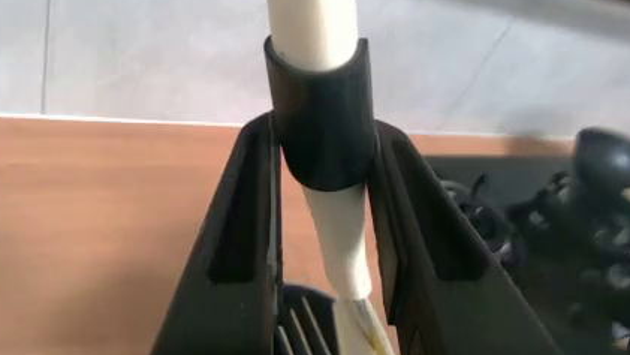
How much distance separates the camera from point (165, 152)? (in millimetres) approximately 698 millimetres
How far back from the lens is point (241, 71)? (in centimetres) approximately 73.3 centimetres
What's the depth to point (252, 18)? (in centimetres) approximately 68.2 centimetres
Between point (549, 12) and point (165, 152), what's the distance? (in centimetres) approximately 61.1 centimetres
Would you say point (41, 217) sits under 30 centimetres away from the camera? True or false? false
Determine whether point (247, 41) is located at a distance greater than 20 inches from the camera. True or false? true
